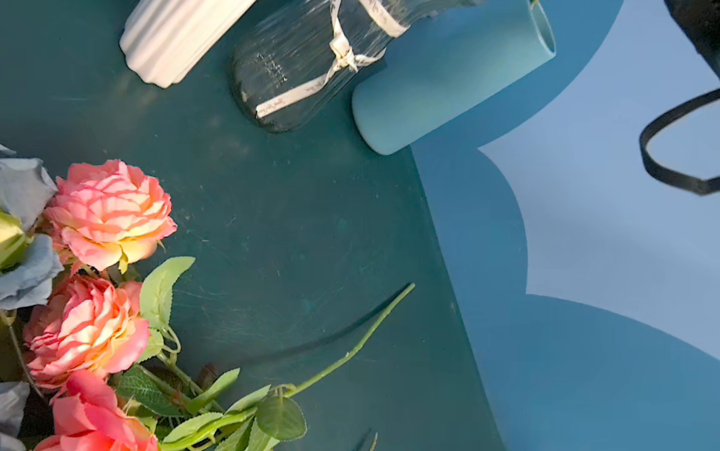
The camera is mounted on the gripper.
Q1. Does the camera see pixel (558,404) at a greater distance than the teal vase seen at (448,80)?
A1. Yes.

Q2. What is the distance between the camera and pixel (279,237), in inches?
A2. Approximately 15.7 inches.

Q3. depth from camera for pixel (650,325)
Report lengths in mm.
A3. Approximately 631 millimetres.

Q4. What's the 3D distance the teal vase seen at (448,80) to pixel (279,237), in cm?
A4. Approximately 25.7 centimetres.

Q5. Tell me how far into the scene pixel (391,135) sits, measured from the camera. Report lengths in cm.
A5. Approximately 55.8 centimetres.

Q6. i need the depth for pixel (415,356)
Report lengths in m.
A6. Approximately 0.545 metres.

